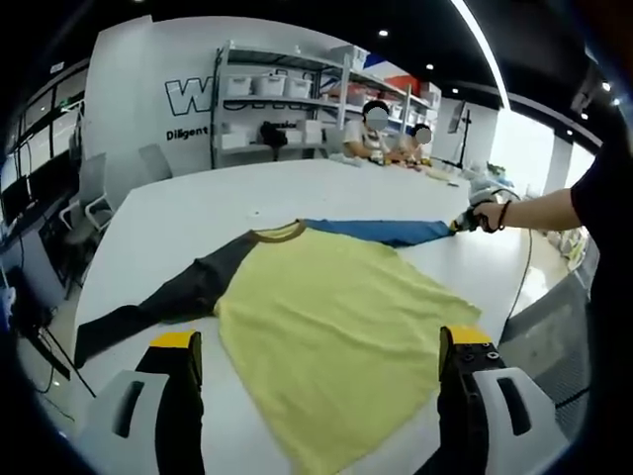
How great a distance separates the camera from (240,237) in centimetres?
42.2

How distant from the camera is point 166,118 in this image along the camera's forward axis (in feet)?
5.282

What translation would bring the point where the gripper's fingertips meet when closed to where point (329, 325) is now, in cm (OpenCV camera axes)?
(1.4, 6.7, 13.9)

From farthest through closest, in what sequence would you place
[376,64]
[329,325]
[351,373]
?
1. [376,64]
2. [329,325]
3. [351,373]

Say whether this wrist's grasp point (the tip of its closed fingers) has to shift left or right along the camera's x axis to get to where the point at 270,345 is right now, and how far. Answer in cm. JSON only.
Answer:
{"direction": "left", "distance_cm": 6.0}

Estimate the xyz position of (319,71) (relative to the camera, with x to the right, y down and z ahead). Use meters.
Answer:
(-0.022, -2.432, 2.387)

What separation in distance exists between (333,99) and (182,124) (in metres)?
2.117

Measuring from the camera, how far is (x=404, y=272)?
1.212 feet

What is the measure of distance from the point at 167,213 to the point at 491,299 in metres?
0.842

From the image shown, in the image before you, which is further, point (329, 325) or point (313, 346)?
point (329, 325)

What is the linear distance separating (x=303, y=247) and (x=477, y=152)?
20.987ft

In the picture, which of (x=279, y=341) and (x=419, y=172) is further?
(x=419, y=172)

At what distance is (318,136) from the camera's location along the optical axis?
7.698 ft

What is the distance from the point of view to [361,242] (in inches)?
17.51

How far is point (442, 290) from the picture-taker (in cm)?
32.8

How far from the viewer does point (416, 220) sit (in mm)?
590

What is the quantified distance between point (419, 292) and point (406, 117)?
12.695 feet

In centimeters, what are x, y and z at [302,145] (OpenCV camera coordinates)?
(-22.4, -105.6, 227.0)

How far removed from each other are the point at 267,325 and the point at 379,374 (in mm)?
155

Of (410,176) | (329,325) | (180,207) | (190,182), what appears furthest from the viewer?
(410,176)

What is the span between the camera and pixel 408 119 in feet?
11.138

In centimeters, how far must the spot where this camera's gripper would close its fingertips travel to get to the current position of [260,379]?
13.9

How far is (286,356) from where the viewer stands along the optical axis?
217 millimetres

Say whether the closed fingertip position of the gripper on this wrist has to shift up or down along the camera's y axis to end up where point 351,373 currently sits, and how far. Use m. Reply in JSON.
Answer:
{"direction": "down", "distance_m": 0.106}

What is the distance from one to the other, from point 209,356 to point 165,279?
18.0cm

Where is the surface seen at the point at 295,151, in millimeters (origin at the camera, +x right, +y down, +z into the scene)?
(-366, -1188, 2748)

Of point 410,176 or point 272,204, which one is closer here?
point 272,204
